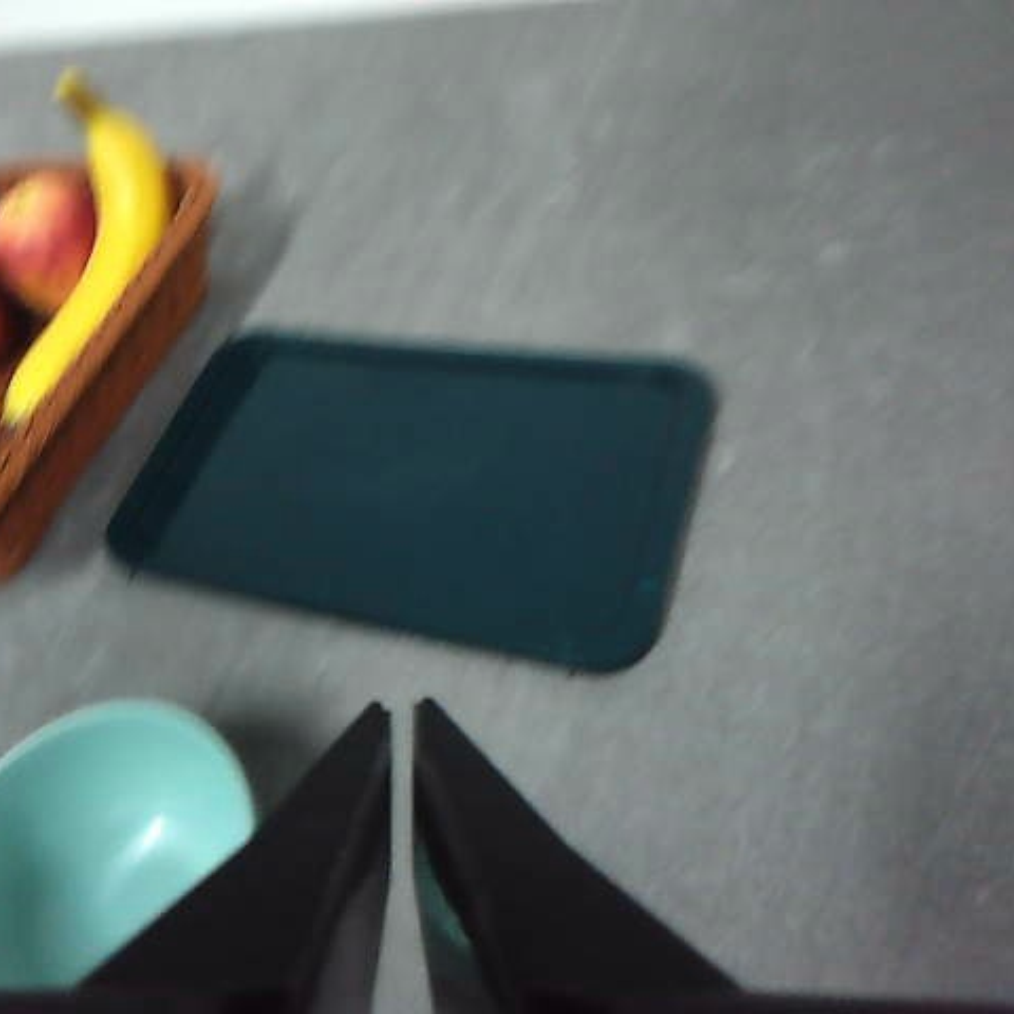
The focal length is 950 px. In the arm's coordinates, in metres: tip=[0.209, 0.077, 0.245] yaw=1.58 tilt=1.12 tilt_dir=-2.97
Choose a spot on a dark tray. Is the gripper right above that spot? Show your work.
Dark tray: at (423, 491)
Where the gripper would land: below the image
Error right in the image ≈ -0.054 m
Error up in the image ≈ 0.235 m
Image right, in the arm's axes = (cos(yaw), sin(yaw)) = (cos(1.58), sin(1.58)) = (-0.009, 1.000)
Image up, in the arm's axes = (-sin(yaw), cos(yaw)) = (-1.000, -0.009)
Move = error right × image right + error up × image up = -0.054 × (-0.009, 1.000) + 0.235 × (-1.000, -0.009) = (-0.235, -0.056) m
Target = tip + move = (0.209, 0.077) + (-0.235, -0.056) = (-0.026, 0.021) m
Length of the move = √((-0.235)² + (-0.056)²) = 0.242 m
Lined up (within 0.02 m)? 0.242 ≥ 0.02, so no
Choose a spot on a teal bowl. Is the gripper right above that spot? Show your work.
Teal bowl: at (83, 846)
Where the gripper would land: below the image
Error right in the image ≈ -0.187 m
Error up in the image ≈ 0.082 m
Image right, in the arm's axes = (cos(yaw), sin(yaw)) = (cos(1.58), sin(1.58)) = (-0.009, 1.000)
Image up, in the arm's axes = (-sin(yaw), cos(yaw)) = (-1.000, -0.009)
Move = error right × image right + error up × image up = -0.187 × (-0.009, 1.000) + 0.082 × (-1.000, -0.009) = (-0.080, -0.188) m
Target = tip + move = (0.209, 0.077) + (-0.080, -0.188) = (0.129, -0.111) m
Length of the move = √((-0.080)² + (-0.188)²) = 0.204 m
Lined up (within 0.02 m)? 0.204 ≥ 0.02, so no
